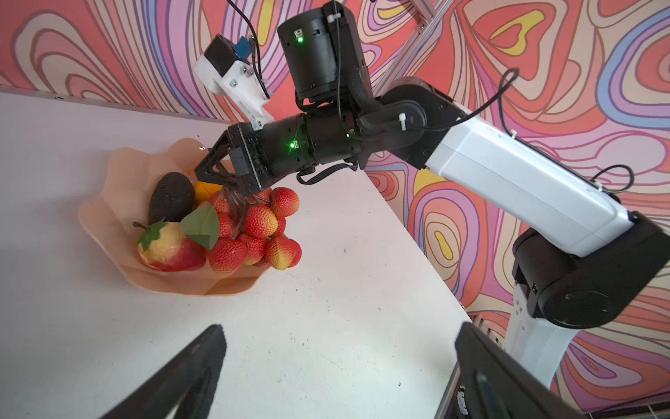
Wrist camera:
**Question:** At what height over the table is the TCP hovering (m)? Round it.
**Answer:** 0.27 meters.

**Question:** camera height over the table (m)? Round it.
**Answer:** 0.35 meters.

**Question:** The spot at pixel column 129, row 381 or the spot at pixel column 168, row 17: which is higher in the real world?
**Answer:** The spot at pixel column 168, row 17.

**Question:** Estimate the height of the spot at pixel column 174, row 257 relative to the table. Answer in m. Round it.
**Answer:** 0.06 meters.

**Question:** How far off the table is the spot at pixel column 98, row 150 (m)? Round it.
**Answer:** 0.00 meters.

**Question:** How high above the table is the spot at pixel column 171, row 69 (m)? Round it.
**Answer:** 0.07 meters.

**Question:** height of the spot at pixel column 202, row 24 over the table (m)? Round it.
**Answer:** 0.16 meters.

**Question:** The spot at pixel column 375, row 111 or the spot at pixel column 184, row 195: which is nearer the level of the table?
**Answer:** The spot at pixel column 184, row 195.

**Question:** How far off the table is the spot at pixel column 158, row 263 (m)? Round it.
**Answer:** 0.05 meters.

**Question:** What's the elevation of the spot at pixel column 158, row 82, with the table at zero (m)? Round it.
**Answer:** 0.04 meters.

